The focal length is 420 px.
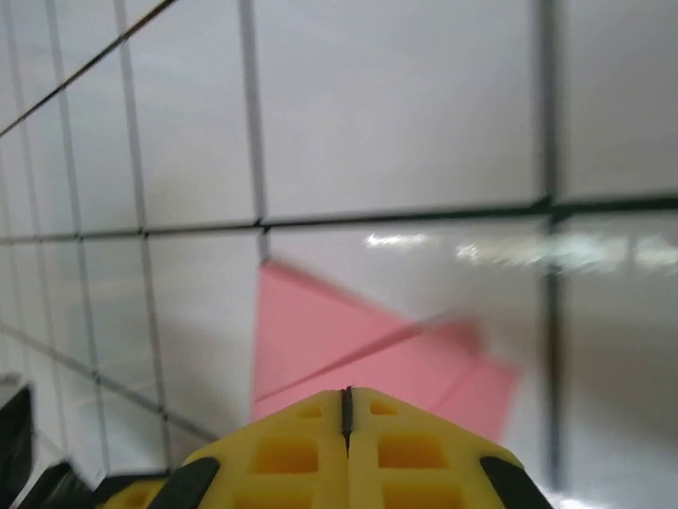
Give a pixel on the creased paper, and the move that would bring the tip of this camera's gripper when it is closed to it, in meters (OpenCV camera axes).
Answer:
[318, 339], offset (-0.009, -0.007, 0.051)

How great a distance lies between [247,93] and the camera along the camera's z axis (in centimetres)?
15.4

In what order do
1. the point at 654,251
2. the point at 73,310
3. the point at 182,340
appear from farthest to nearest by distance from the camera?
1. the point at 73,310
2. the point at 182,340
3. the point at 654,251

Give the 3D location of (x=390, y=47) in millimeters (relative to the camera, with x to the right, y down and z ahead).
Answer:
(14, -58, 113)

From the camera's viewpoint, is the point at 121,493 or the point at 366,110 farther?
the point at 121,493

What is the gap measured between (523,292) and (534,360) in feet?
0.053

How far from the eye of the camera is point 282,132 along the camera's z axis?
0.475ft

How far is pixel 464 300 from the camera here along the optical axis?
0.108 m

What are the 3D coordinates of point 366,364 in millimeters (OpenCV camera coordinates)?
(9, 33, 132)

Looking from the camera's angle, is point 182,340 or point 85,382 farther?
point 85,382

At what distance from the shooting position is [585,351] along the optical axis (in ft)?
0.298

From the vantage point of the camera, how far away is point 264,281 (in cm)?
16.0

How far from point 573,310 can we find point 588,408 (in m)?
0.022

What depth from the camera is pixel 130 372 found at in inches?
10.06

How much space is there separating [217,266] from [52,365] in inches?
11.50

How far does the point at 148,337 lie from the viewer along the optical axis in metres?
0.232

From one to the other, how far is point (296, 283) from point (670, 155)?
10.9 cm

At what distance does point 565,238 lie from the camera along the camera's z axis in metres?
0.091
